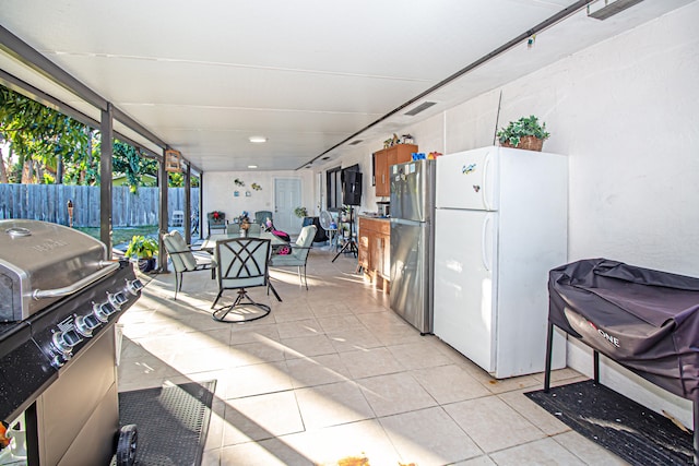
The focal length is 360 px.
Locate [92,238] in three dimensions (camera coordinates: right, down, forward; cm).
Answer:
(-113, 2, 160)

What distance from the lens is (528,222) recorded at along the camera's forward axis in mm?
2631

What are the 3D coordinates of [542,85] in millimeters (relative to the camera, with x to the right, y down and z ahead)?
(1574, -1204, 2973)

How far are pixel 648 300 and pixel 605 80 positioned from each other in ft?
5.11

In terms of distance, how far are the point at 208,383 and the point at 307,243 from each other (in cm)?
257

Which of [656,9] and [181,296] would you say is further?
[181,296]

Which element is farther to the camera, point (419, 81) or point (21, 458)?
point (419, 81)

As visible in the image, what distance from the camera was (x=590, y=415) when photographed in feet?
7.21

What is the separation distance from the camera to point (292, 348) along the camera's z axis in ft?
10.4

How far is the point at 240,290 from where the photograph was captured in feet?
14.3

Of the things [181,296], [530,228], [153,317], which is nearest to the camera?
[530,228]

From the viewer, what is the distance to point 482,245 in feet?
8.65

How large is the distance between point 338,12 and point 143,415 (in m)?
2.64

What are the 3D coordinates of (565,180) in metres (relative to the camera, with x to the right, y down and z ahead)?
(1.62, -0.39, 2.74)

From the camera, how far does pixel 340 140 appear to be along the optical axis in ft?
20.8

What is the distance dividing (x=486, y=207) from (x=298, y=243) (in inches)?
120

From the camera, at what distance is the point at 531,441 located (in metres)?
1.97

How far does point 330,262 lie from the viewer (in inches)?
291

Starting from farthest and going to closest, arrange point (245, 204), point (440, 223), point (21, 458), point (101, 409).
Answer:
point (245, 204) > point (440, 223) > point (101, 409) > point (21, 458)

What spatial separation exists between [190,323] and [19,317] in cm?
307

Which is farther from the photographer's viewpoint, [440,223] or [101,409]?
[440,223]

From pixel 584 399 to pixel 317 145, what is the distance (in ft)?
18.9

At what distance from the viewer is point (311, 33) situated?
2.29m
